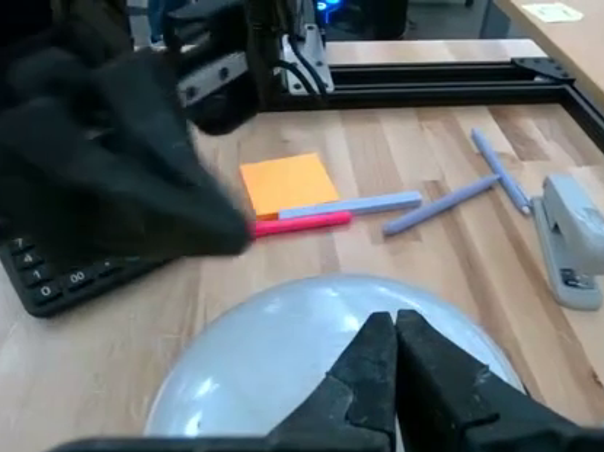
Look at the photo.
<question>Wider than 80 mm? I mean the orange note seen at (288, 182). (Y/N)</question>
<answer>N</answer>
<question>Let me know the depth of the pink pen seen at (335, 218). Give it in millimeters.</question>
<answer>333 mm</answer>
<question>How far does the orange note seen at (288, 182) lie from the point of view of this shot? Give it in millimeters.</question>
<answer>356 mm</answer>
